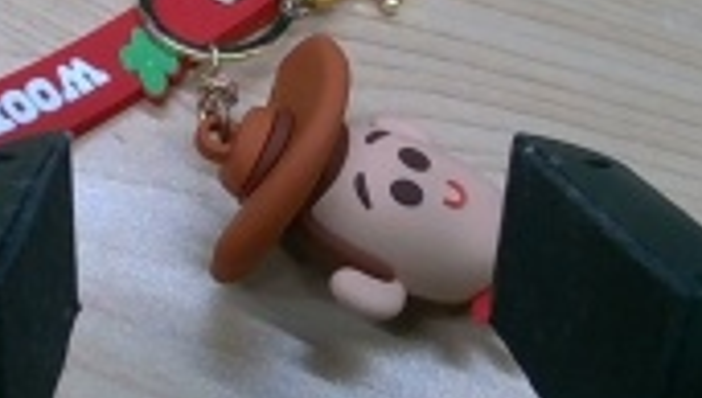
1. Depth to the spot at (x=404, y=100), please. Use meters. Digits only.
0.171
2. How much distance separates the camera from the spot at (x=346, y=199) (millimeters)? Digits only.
131
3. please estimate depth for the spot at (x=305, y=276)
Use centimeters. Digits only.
15.1
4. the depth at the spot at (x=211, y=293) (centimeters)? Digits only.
14.7
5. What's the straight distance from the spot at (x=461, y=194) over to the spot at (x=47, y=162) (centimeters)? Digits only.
6.5
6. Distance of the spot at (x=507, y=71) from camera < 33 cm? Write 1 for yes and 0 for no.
1
